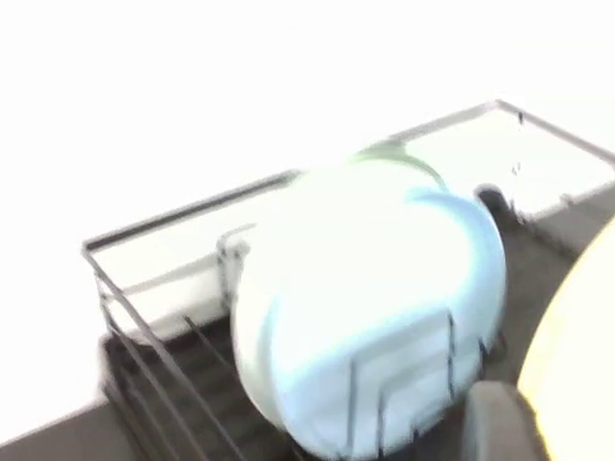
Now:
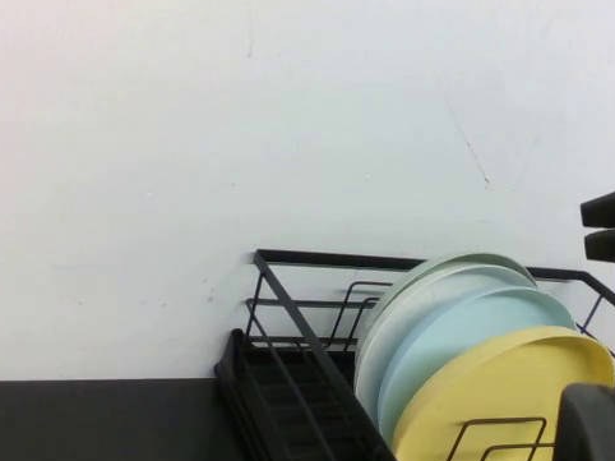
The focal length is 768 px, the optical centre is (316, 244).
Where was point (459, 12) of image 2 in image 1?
out of view
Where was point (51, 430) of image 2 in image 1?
out of view
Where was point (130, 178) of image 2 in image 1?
out of view
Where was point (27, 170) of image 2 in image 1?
out of view
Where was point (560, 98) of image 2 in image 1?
out of view
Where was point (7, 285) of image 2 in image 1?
out of view
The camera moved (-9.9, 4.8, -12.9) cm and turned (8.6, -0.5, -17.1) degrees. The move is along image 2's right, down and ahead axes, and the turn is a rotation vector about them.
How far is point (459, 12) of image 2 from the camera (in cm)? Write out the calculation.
Match in image 1: out of view, so can't triangulate
Depth ≈ 65.5 cm
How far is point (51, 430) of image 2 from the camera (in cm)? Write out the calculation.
Match in image 1: out of view, so can't triangulate
Depth ≈ 60.8 cm
